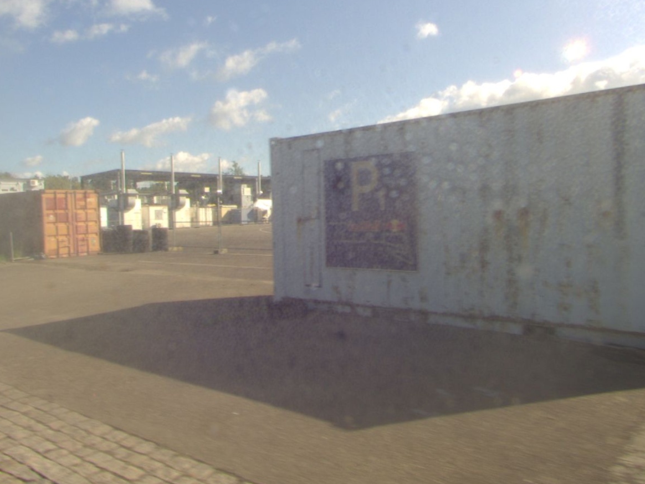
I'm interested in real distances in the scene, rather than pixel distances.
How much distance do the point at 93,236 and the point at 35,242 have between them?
7.16 feet

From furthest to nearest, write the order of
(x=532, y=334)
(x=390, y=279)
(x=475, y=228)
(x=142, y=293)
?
(x=142, y=293) > (x=390, y=279) > (x=475, y=228) > (x=532, y=334)

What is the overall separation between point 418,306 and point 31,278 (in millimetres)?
10525

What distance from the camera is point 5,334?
7.05 m

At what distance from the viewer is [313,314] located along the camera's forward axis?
7.94 m

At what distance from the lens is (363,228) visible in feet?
24.8

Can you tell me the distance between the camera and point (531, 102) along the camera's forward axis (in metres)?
6.12

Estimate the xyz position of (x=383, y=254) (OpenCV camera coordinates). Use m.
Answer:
(0.81, 0.16, 7.37)

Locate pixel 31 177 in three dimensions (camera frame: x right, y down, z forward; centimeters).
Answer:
(-3137, -670, 5690)

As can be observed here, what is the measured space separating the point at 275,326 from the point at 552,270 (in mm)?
3406

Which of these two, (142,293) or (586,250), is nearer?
(586,250)

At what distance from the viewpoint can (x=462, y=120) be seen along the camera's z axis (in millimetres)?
6613

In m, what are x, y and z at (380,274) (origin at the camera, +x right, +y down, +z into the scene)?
(0.78, 0.42, 7.48)

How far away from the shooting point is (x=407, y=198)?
23.3ft

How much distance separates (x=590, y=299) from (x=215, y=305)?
5.52 meters

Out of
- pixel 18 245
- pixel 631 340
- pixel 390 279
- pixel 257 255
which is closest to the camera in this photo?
pixel 631 340

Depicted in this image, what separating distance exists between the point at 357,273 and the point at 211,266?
8.59 meters

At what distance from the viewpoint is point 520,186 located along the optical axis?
6297mm

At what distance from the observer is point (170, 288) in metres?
11.1

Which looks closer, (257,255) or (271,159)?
(271,159)

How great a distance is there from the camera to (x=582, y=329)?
5940mm

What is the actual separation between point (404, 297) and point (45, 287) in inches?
325

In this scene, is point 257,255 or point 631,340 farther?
point 257,255
